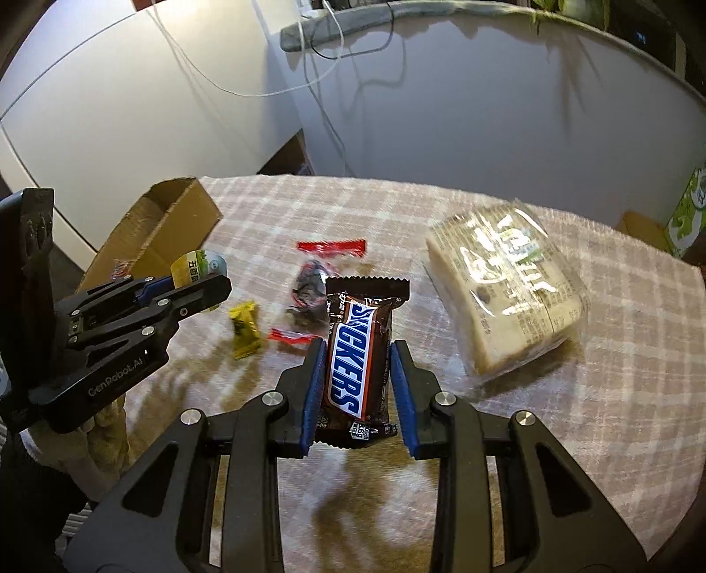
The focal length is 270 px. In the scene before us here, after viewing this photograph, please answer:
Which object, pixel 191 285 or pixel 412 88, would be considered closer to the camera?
pixel 191 285

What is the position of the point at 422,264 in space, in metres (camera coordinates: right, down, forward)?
(0.053, -0.011, 0.207)

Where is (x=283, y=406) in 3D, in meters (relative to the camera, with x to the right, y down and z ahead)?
(-0.022, 0.039, 0.074)

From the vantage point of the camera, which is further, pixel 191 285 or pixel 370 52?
pixel 370 52

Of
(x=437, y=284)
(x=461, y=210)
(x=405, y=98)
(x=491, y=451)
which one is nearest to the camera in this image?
(x=491, y=451)

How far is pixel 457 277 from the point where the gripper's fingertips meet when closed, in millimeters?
70

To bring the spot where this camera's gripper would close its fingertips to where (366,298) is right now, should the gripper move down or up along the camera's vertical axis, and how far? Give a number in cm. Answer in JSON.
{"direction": "up", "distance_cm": 2.7}

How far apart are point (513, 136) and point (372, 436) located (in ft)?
2.151

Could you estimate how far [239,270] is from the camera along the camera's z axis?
251mm

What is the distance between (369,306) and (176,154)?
0.523 m

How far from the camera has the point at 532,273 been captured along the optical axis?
132 millimetres

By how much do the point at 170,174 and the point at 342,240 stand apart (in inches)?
16.57

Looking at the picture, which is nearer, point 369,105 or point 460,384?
point 460,384

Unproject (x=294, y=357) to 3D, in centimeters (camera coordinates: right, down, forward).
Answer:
(-4.3, 5.7, 18.8)

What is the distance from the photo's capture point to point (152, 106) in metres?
0.318

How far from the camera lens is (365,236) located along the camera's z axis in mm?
236

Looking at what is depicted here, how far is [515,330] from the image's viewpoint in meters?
0.121

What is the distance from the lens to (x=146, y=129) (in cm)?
32.7

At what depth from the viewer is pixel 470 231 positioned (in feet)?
0.537

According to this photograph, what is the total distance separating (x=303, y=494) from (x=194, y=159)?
581 mm

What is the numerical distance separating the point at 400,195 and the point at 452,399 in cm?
21.6

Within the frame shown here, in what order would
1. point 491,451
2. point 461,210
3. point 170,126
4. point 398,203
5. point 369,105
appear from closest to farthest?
point 491,451, point 461,210, point 398,203, point 170,126, point 369,105

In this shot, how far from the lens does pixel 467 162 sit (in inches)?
23.85

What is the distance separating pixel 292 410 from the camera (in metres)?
0.076

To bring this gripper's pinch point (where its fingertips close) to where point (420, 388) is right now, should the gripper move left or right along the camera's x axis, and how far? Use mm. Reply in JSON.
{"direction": "right", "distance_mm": 21}

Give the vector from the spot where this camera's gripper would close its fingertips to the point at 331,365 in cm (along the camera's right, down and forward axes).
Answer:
(-1.1, 0.1, -1.7)

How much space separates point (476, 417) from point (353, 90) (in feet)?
2.341
